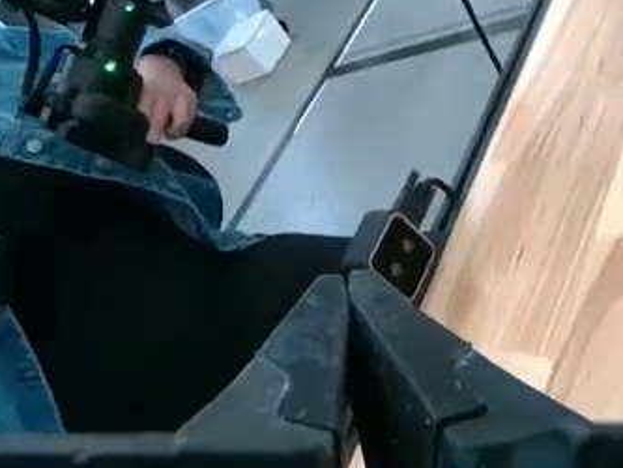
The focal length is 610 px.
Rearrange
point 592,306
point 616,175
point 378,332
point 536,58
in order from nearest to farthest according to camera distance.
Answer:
point 378,332 → point 592,306 → point 616,175 → point 536,58

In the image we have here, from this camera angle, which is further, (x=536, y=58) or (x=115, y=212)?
(x=115, y=212)

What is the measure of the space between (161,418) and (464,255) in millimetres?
375

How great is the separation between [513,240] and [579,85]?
0.402 feet

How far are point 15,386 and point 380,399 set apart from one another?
582 mm

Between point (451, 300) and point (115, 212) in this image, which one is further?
point (115, 212)

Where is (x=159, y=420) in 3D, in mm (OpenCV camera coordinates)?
(-151, 185, 609)

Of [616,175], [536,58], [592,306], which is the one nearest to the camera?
[592,306]

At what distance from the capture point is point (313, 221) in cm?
212.3

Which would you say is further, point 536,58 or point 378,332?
point 536,58

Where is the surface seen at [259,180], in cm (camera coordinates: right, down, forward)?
(-23.0, -23.5, 262.5)

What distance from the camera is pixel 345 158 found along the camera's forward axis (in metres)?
2.235

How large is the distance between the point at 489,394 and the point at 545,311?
278 millimetres

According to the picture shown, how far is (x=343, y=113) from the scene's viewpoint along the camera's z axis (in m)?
2.455

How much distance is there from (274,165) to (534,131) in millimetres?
2242

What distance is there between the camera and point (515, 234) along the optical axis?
36.3 centimetres

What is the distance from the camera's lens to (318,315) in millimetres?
83

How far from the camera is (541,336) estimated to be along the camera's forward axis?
315 millimetres

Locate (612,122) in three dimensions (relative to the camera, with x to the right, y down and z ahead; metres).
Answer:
(0.180, -0.067, 0.361)

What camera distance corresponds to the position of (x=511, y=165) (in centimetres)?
39.9

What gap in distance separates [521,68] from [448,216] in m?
0.135

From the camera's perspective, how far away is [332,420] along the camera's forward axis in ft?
0.194

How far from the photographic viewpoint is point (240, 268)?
0.657 metres
